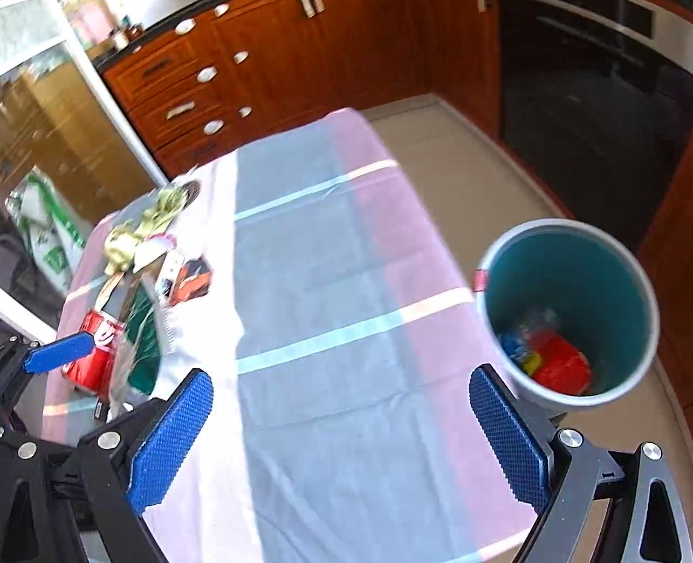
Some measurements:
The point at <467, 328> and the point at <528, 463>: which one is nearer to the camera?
the point at <528, 463>

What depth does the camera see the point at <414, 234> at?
~32.6 cm

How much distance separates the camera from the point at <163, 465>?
~7.0 cm

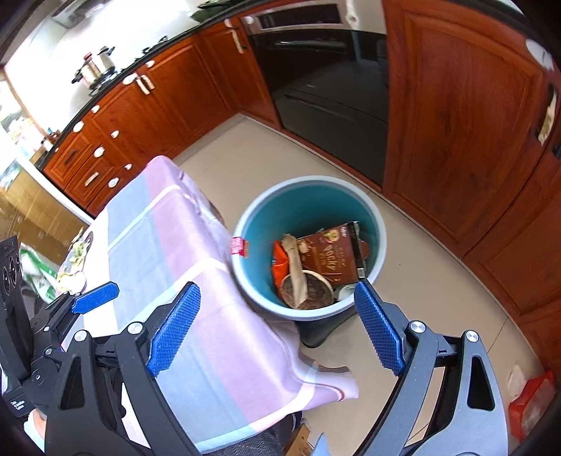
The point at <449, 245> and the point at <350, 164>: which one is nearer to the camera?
the point at <449, 245>

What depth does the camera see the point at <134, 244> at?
~34.3 cm

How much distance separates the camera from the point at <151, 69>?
~80.8 cm

